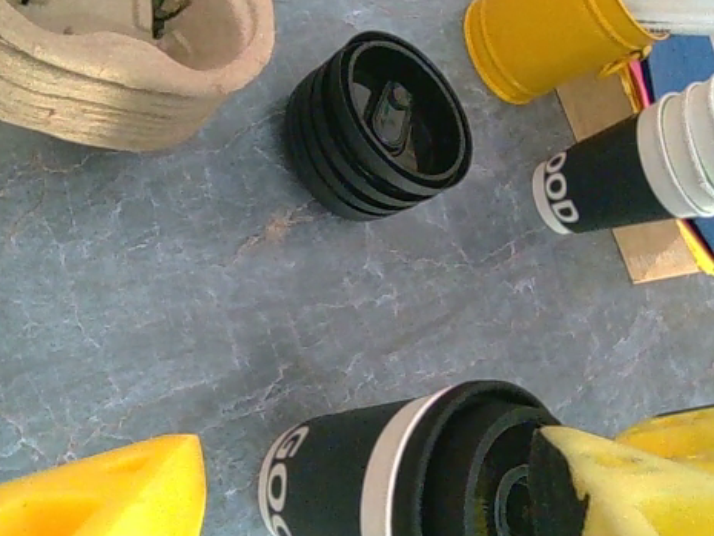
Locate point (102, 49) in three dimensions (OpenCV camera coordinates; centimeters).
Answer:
(-7.7, -6.6, 17.8)

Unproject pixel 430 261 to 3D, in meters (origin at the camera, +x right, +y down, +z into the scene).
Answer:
(0.047, -0.004, 0.385)

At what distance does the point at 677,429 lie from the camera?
22.9 centimetres

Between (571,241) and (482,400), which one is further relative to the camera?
(571,241)

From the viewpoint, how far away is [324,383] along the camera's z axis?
32.0cm

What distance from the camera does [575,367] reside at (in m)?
0.459

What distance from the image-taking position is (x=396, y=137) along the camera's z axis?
1.027 feet

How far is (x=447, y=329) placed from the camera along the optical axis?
0.383 metres

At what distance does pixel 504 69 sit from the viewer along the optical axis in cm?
44.5

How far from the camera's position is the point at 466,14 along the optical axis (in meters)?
0.457

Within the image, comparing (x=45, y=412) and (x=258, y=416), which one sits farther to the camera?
(x=258, y=416)

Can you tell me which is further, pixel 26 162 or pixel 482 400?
pixel 26 162

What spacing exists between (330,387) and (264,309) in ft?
0.182

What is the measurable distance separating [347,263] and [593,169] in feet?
0.654

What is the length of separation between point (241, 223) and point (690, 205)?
0.283 meters

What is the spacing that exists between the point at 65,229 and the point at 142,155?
0.165ft

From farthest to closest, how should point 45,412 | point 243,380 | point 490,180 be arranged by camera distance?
point 490,180 → point 243,380 → point 45,412

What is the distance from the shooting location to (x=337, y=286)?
337 millimetres

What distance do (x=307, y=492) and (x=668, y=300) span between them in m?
0.459

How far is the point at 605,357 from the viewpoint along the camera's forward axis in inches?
19.20

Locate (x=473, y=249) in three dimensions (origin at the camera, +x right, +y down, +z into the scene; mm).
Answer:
(80, -13, 413)

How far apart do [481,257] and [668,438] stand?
0.205 meters

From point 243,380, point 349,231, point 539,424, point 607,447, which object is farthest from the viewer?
point 349,231
